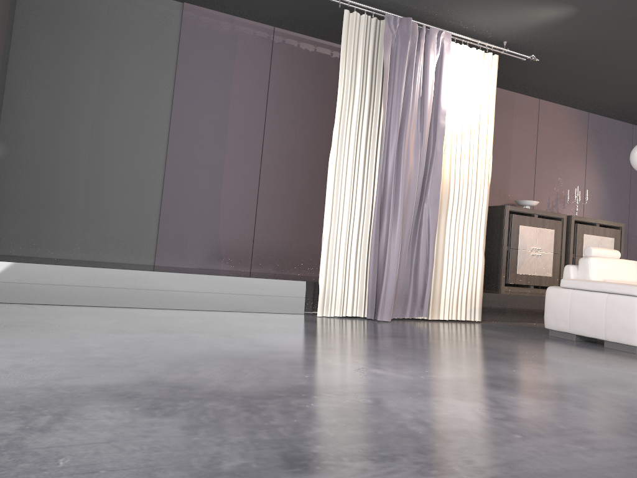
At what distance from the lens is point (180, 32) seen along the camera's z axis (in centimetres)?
565

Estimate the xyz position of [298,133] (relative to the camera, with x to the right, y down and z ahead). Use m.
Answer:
(-0.22, -0.87, 6.16)

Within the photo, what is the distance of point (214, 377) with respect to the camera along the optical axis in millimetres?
2329

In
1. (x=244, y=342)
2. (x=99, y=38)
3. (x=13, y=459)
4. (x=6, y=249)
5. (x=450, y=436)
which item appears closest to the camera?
(x=13, y=459)

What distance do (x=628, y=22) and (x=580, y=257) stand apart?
10.8 ft

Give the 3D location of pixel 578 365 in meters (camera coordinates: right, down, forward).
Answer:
(1.66, 0.98, 3.52)

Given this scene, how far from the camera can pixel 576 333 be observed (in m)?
4.78

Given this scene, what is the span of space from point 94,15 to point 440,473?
524cm

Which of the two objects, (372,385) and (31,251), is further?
(31,251)

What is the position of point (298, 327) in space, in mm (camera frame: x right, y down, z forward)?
(-150, 862, 4099)

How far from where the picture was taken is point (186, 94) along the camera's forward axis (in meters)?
5.64

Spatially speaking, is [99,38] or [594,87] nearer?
[99,38]

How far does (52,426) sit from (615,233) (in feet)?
25.9

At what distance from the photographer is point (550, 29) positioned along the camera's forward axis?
18.1 ft

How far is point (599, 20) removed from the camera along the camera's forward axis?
17.2 ft

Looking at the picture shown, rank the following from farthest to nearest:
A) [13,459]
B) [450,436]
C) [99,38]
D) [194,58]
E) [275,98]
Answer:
1. [275,98]
2. [194,58]
3. [99,38]
4. [450,436]
5. [13,459]

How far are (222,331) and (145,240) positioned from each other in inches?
86.4

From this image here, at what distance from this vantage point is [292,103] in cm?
613

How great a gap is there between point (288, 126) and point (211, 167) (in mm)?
1003

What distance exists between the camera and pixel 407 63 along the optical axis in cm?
519

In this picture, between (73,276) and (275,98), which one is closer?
(73,276)

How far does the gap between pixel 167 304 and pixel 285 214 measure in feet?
6.32

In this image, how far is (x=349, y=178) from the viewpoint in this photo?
5103mm
